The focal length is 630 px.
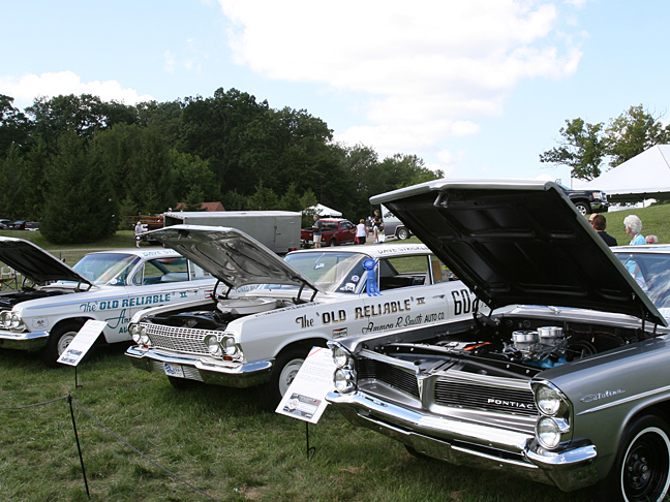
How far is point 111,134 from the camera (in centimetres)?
7025

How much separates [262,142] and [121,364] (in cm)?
7425

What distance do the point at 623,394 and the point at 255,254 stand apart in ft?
13.5

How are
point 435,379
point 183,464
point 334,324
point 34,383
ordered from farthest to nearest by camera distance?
point 34,383 → point 334,324 → point 183,464 → point 435,379

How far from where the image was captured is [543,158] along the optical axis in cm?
4647

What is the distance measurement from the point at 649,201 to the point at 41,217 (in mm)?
34232

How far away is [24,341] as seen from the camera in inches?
315

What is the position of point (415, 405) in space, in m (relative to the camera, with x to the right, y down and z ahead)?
(0.48, 0.92, 3.73)

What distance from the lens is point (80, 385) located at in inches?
285

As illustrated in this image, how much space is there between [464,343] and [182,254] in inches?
137

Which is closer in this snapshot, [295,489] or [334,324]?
[295,489]

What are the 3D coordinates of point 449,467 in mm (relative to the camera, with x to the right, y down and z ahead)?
(806, 1515, 4356)

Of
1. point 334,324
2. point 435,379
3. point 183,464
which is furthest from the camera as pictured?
point 334,324

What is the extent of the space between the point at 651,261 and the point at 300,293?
11.3ft

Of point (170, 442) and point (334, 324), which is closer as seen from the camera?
point (170, 442)

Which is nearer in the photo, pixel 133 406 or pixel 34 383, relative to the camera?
pixel 133 406

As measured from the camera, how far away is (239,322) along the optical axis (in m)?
5.69

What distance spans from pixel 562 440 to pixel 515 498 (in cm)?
96

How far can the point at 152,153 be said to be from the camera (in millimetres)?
55302

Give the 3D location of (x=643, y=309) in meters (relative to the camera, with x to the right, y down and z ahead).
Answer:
(1.94, 0.37, 3.76)

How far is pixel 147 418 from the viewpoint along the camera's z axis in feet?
19.6

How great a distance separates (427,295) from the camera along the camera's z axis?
7032 millimetres

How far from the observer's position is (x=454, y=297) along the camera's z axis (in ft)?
23.7
